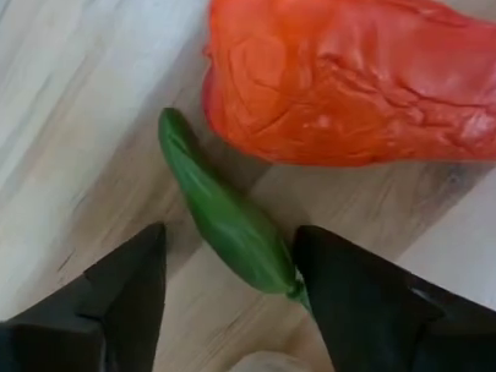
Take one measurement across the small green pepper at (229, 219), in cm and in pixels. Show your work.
Physical span ≈ 1.5 cm
Edge pixels: (205, 240), (251, 201)
Apparent span = √((251 − 205)² + (240 − 201)²) = 60 px
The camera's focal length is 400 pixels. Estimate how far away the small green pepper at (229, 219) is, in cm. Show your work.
Depth = focal length × physical span / apparent span = 400 × 1.5 / 60 = 10.0 cm
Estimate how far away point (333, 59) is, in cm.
6.6
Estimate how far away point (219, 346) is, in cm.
11.7
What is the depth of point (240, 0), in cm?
6.5
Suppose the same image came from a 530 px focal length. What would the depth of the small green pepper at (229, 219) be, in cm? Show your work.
Depth = focal length × physical span / apparent span = 530 × 1.5 / 60 = 13.2 cm
